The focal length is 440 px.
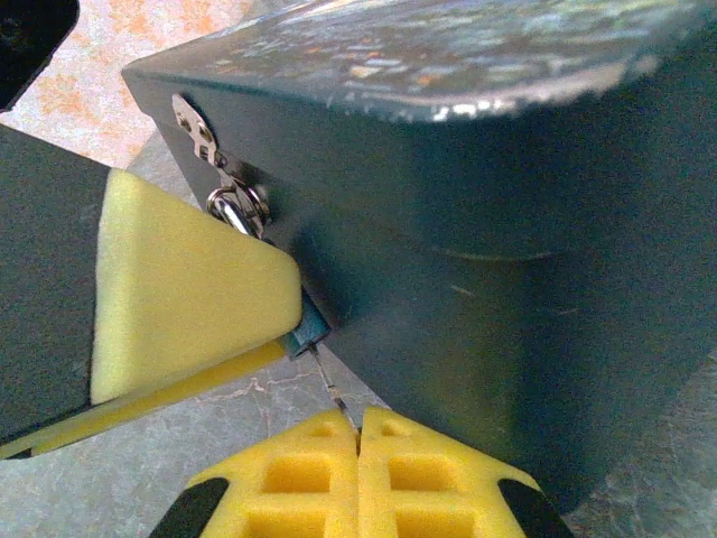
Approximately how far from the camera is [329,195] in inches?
2.76

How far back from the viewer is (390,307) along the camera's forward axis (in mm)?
83

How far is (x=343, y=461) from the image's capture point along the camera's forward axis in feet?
0.228

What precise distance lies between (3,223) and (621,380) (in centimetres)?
10.1

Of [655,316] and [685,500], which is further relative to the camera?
[685,500]

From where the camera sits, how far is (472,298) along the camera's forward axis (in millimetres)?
62

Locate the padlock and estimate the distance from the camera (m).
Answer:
(305, 327), 0.090 m

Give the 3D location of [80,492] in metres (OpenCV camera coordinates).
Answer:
(-0.162, 0.130, 0.248)

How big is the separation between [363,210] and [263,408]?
16.3 cm

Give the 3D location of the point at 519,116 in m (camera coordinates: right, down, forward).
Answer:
(0.015, -0.014, 0.041)

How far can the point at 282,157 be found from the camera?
3.04 inches

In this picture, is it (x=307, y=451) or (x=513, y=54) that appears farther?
(x=307, y=451)

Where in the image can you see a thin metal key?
(329, 381)

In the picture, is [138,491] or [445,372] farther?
[138,491]

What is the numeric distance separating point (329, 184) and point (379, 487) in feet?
0.149

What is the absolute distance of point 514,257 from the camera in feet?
0.168

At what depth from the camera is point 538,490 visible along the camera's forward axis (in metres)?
0.062

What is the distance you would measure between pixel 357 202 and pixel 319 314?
0.036m

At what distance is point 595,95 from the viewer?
40 mm
